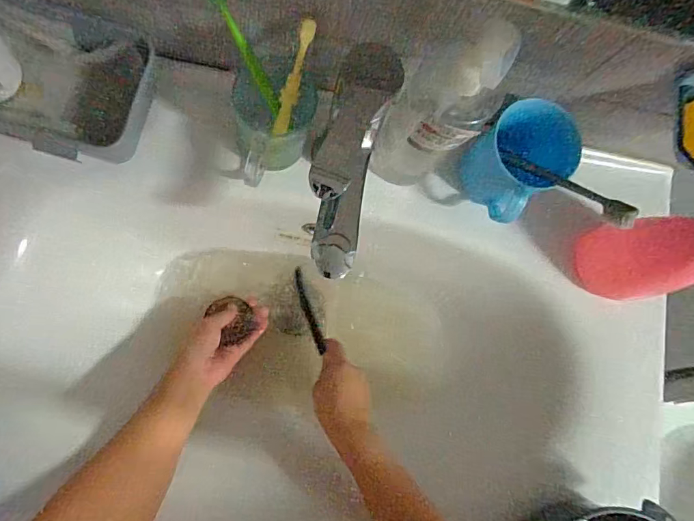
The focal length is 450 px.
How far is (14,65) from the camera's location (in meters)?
0.413

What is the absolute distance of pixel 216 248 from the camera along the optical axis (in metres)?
0.578

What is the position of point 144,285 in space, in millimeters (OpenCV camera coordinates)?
(-259, 32, 542)

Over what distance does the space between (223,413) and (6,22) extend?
1.580 ft

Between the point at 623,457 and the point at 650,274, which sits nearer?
the point at 650,274

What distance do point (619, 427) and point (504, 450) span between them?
13.1 cm

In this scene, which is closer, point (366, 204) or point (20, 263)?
point (20, 263)

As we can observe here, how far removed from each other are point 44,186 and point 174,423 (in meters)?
0.291

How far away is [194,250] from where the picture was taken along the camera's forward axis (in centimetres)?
57.0

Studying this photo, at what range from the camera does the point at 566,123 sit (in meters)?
0.438

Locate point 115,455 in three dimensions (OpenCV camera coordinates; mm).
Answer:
(-205, 172, 370)

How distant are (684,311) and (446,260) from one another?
0.636 metres

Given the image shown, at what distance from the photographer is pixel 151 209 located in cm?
53.4

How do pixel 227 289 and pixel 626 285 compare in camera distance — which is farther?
pixel 227 289

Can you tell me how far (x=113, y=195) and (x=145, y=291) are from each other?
0.123m

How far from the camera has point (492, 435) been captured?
1.843 feet

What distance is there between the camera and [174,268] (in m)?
0.560

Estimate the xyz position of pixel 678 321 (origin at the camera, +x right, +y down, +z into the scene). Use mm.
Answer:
(647, 123, 945)

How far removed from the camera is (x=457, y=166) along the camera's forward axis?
19.56 inches

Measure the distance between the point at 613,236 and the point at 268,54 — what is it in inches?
15.48

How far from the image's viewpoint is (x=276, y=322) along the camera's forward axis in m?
0.586
